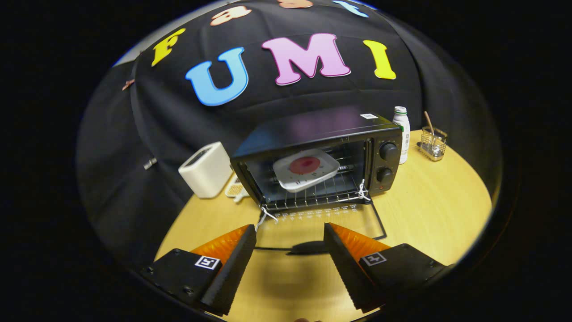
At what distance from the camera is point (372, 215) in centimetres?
26.9

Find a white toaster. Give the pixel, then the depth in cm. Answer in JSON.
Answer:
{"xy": [206, 170], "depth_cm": 44.3}

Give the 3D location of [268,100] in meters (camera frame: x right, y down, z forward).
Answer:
(-0.094, -0.336, 0.580)

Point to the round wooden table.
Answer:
[438,215]

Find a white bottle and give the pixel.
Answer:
(402,132)

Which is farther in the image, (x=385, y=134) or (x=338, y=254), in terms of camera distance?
(x=385, y=134)

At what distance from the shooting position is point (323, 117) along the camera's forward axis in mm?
337

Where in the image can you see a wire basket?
(432, 143)

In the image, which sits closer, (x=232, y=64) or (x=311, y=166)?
(x=311, y=166)

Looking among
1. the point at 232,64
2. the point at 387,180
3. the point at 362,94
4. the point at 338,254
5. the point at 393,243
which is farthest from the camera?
the point at 362,94

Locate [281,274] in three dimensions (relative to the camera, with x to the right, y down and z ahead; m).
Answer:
(-0.017, 0.237, 0.207)

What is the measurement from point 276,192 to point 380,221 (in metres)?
0.259

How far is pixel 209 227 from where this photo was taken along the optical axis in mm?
362

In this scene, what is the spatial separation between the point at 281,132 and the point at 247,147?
0.273 feet

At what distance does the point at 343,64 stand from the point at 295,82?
0.264 meters

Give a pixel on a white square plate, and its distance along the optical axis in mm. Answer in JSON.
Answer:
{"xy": [291, 180], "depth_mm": 327}

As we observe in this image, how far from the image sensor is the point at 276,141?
26.4 centimetres

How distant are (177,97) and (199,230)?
733 mm

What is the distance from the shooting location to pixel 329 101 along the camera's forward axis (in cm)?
58.9

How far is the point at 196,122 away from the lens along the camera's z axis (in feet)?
1.971

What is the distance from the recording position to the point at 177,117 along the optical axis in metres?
0.554

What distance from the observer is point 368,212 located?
0.913 feet

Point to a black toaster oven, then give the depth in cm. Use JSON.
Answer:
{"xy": [340, 134], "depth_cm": 22.5}
